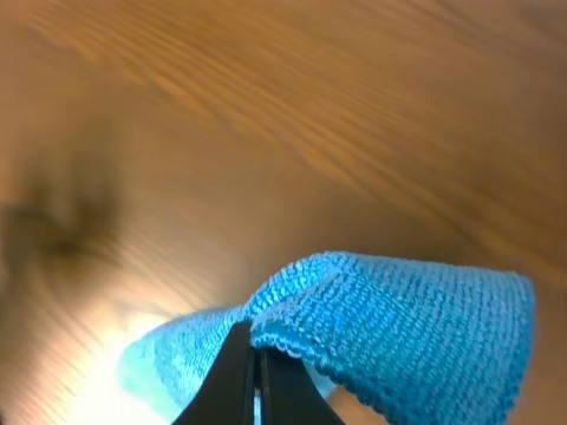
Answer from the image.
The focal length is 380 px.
The spot at (319, 40) lies at roughly 423 millimetres from the camera.
The range from the camera to the spot at (356, 50) is 415 millimetres.
The estimated depth of the spot at (312, 100) from the camera is 407 millimetres.
